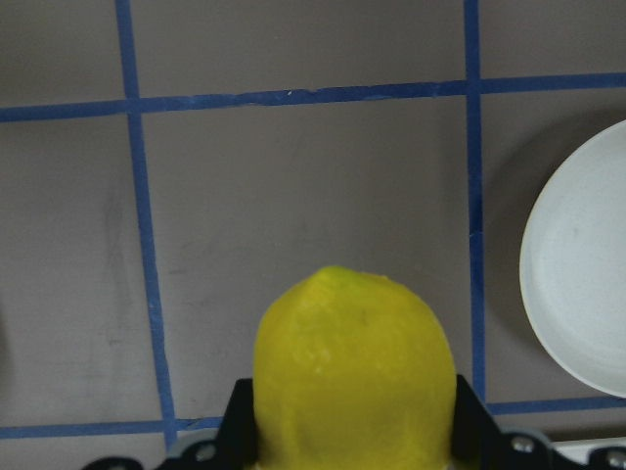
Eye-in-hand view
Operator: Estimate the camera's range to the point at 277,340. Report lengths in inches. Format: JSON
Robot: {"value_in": 5.6}
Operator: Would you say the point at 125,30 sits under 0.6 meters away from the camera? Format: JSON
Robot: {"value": true}
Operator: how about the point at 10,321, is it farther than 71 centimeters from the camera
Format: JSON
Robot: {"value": false}
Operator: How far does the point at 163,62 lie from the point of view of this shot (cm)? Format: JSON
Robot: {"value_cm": 31.0}
